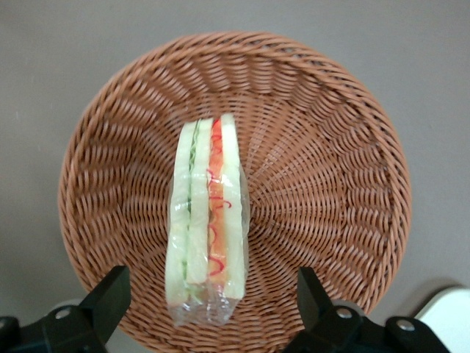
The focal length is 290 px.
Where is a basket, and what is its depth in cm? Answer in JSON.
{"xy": [324, 163], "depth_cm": 26.8}
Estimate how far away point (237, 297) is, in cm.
16.9
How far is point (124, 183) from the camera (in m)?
0.28
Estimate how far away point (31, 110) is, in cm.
27.8
